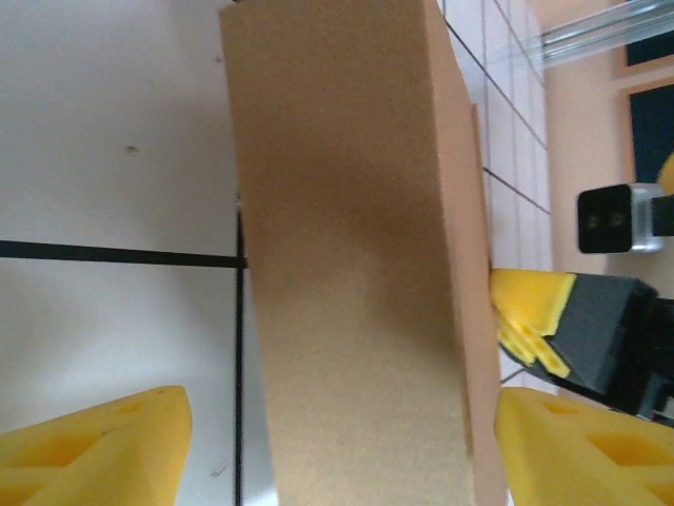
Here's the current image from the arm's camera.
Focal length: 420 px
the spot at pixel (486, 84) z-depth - 0.41 m
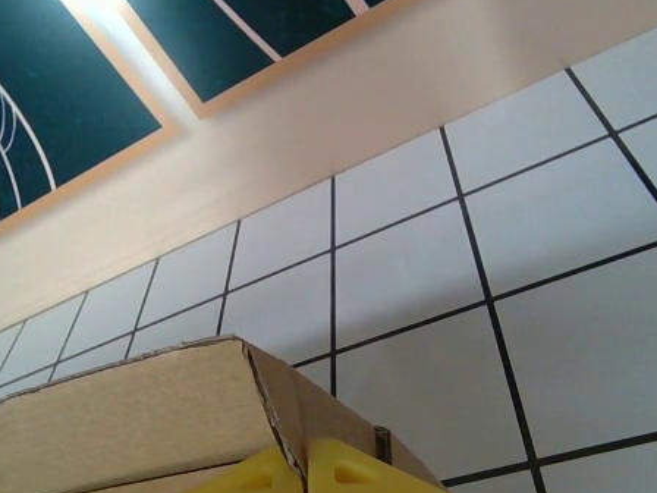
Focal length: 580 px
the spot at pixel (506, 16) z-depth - 0.43 m
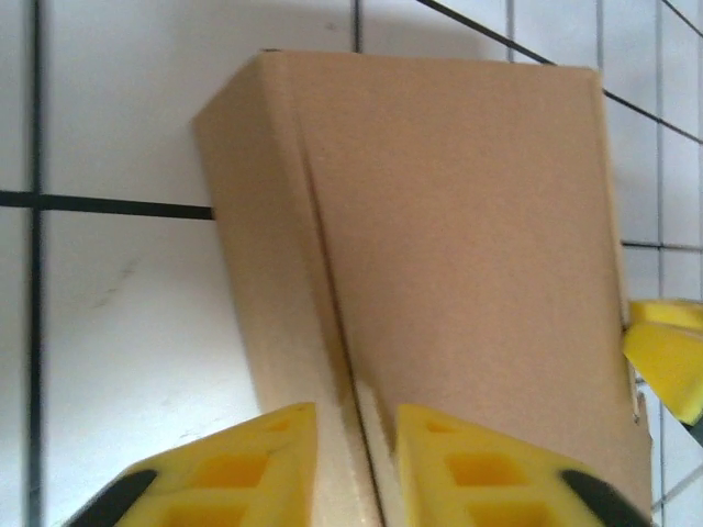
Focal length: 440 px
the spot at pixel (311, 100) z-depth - 0.10 m
